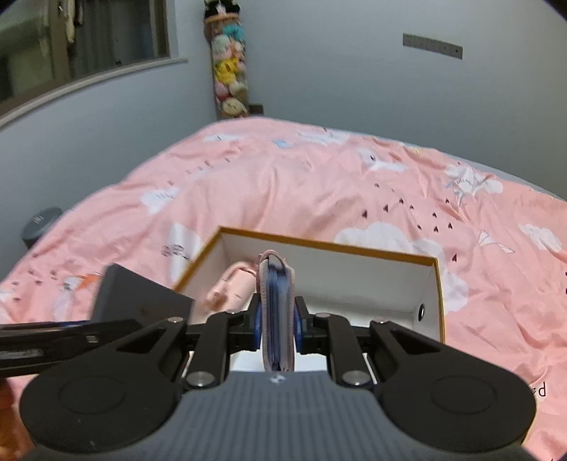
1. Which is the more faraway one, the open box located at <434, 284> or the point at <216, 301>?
The point at <216, 301>, it's more distant.
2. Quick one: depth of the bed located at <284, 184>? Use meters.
That's 0.495 m.
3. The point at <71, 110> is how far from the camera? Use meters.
It's 0.918 m away.
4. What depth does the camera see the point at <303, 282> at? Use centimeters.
Estimated at 37.8 cm.
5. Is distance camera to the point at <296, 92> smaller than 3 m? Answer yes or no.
Yes
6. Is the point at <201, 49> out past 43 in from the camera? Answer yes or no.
Yes
